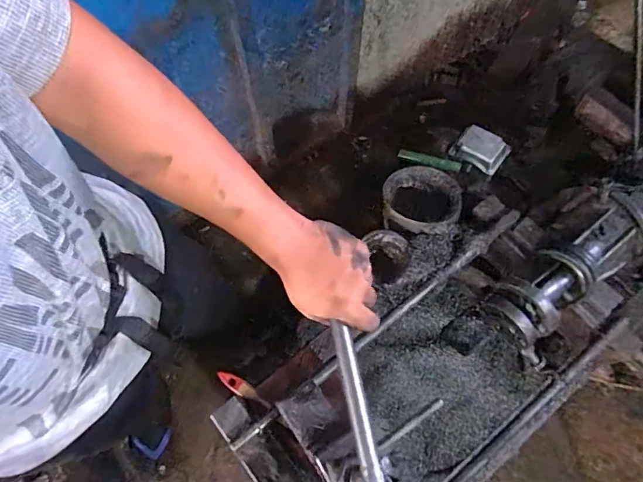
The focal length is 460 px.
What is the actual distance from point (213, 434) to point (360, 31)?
1130 mm

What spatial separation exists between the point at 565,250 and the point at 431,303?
1.660 ft

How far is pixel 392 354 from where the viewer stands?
1071mm

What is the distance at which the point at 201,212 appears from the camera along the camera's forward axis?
38.6 cm

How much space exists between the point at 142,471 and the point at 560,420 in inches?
42.93

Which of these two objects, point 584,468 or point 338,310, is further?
point 584,468

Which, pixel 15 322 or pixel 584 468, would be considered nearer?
pixel 15 322

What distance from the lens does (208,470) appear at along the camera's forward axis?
1214 mm

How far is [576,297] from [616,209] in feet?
0.43

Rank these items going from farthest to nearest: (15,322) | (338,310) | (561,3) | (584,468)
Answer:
(561,3), (584,468), (338,310), (15,322)

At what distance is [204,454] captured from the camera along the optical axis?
1.23 m

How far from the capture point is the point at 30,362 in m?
0.33

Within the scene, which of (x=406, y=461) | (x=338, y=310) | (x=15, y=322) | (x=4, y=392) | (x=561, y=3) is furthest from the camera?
(x=561, y=3)

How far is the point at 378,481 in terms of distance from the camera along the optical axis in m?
0.38

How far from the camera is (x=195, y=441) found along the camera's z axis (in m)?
1.24

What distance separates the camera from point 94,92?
0.31 meters

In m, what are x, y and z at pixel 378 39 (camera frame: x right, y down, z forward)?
(0.159, -0.563, 1.279)

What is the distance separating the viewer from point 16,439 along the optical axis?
0.41m

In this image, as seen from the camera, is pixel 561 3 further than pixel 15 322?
Yes

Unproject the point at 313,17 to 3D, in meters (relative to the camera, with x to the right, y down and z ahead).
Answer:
(-0.019, -0.509, 1.043)

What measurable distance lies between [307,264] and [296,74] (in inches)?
34.55

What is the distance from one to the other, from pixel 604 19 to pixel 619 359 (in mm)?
1145

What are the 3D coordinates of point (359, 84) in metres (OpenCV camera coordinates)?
(0.119, -0.486, 1.422)
